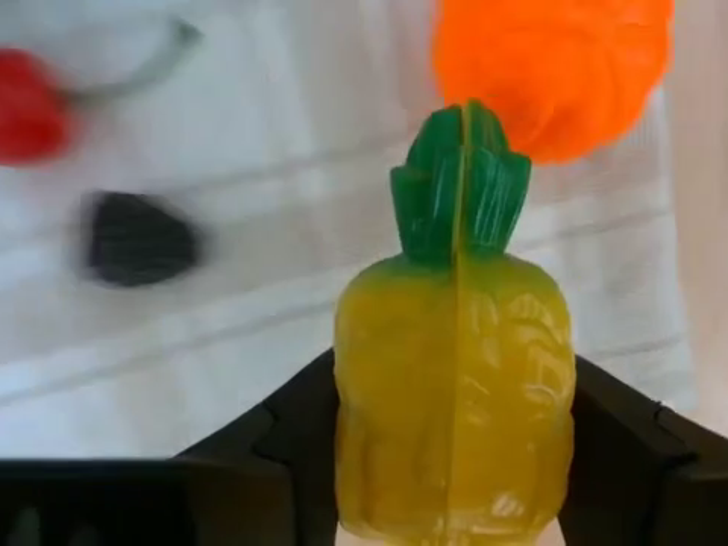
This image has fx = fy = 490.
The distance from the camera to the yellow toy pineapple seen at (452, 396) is 6.9 cm.
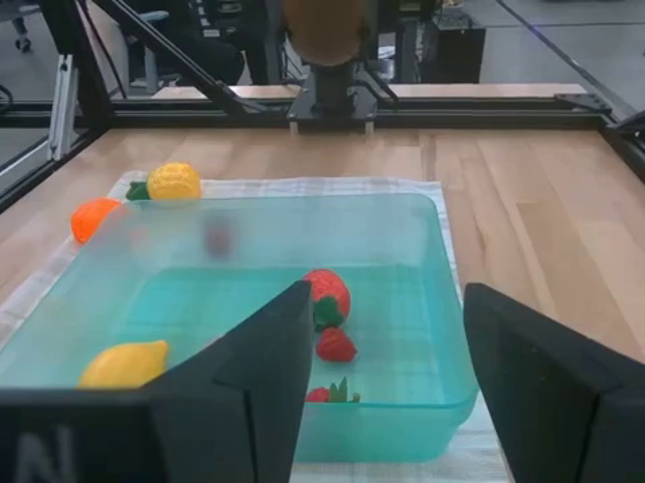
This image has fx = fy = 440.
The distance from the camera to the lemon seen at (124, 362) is 26.3 cm.
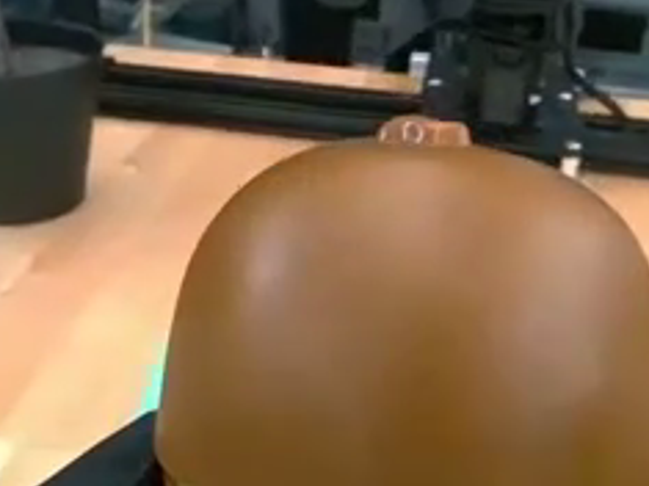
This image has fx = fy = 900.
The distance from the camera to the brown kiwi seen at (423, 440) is 6.8 cm.
